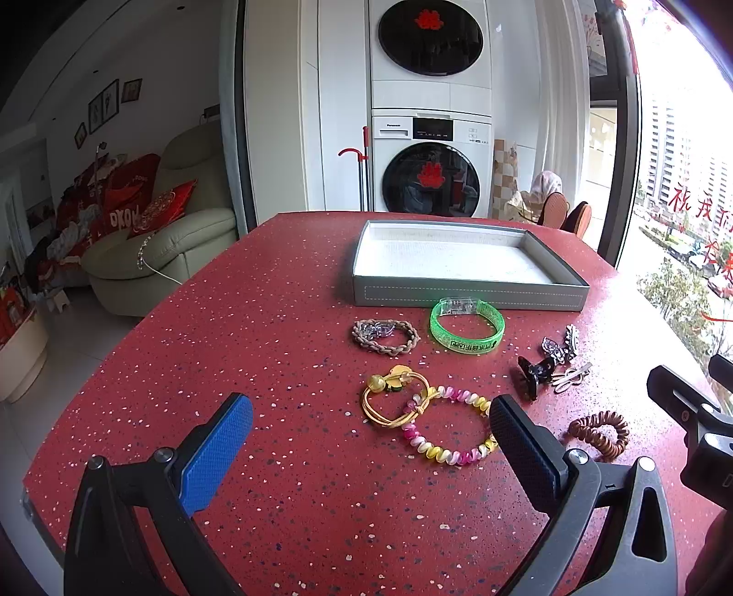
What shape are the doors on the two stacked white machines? The doors on the two machines are round.
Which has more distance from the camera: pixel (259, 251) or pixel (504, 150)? pixel (504, 150)
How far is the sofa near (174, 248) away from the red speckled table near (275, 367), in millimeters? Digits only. 944
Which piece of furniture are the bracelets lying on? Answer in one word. Table
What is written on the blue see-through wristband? The see-through wristband is green, not blue.
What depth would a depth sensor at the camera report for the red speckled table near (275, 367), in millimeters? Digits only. 232
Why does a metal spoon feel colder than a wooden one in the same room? Metal conducts heat away from your hand faster than wood does.
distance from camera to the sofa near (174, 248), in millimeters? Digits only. 854
